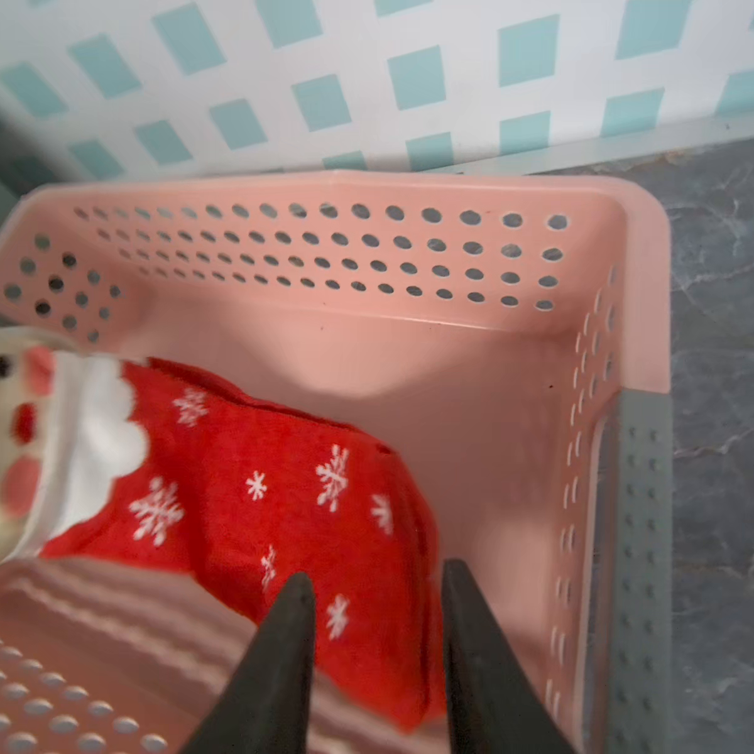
How far does the Santa sock at pixel 185,477 sit from the gripper fingertips in centimeters?
Answer: around 13.4 cm
